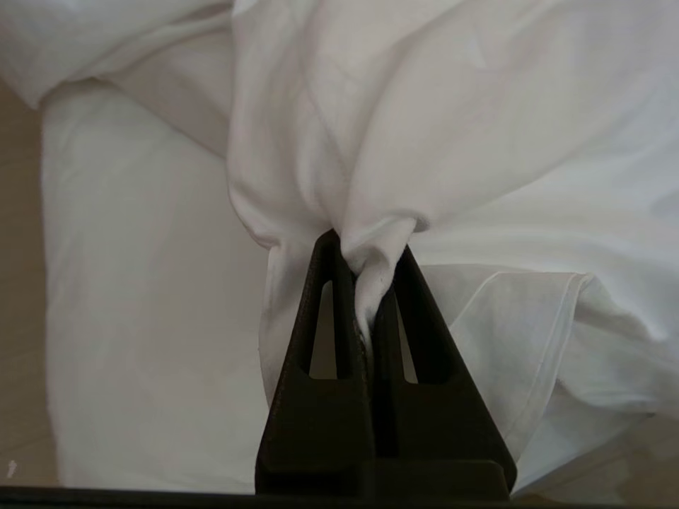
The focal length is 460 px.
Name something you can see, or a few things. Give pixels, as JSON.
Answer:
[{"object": "duvet", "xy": [373, 247]}]

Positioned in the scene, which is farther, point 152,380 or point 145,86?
point 145,86

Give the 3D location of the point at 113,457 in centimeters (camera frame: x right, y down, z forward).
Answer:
(-16.4, 14.7, 32.3)

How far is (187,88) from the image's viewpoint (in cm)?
41.9

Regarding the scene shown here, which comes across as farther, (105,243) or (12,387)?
(12,387)

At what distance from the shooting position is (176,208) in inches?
16.37

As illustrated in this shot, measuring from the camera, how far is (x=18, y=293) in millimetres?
1035

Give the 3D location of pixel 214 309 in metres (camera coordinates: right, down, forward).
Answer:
(-0.099, 0.044, 0.361)

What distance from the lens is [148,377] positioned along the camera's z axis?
0.34 metres

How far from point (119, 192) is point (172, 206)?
0.205 ft

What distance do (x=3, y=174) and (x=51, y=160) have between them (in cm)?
101.7

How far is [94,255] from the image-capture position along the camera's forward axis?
398mm

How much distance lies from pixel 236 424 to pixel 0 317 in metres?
0.96

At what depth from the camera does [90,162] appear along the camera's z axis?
46.0 cm

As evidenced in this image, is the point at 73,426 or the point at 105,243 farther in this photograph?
the point at 105,243

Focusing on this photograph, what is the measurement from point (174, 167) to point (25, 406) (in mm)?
755

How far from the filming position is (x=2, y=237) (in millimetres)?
1127

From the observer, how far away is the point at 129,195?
0.43 metres
